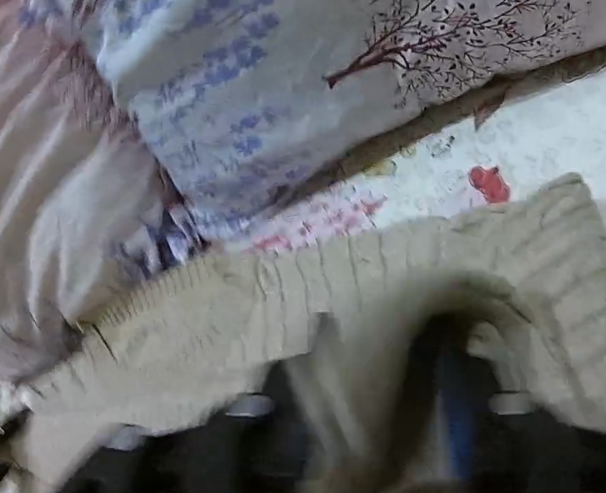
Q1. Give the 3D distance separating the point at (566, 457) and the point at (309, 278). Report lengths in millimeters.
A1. 150 mm

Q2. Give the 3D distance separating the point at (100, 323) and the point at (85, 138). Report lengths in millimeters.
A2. 149 mm

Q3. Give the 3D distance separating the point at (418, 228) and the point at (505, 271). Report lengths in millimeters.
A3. 54 mm

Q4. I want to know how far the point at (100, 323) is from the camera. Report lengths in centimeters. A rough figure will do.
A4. 32 cm

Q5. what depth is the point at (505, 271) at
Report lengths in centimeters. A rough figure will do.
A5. 12 cm

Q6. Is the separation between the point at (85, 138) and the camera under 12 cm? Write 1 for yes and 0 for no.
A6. 0

